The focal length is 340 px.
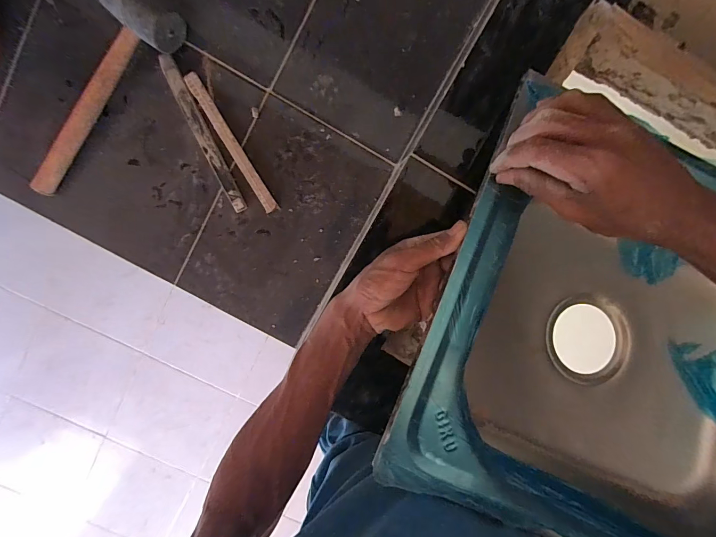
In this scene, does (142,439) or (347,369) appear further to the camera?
(142,439)

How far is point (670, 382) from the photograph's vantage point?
446mm

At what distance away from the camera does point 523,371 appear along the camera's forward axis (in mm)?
434

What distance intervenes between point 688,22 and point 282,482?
1.978 feet

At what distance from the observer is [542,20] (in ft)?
1.110

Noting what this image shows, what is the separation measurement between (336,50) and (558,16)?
248mm

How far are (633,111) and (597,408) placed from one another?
378 millimetres

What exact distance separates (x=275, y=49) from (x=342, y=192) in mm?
200

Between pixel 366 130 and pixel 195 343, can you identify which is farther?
pixel 195 343

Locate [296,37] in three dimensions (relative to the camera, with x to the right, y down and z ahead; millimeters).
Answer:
(-79, -296, 439)

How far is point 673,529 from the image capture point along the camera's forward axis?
14.93 inches

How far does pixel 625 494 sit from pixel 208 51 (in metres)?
0.747

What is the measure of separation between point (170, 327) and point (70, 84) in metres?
1.202

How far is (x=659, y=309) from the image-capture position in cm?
45.9

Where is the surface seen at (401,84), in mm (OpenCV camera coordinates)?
(57, -240, 448)

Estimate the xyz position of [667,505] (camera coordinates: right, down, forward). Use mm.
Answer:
(357, 273, 395)

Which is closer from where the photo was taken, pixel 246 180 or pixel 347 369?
pixel 347 369

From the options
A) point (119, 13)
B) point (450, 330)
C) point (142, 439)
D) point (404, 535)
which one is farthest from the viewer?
point (142, 439)

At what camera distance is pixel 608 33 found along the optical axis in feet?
1.165

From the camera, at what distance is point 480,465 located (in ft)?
0.966

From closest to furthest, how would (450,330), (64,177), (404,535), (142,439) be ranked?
(404,535) < (450,330) < (64,177) < (142,439)

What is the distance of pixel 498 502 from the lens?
0.290m

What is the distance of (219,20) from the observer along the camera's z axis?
0.437 m
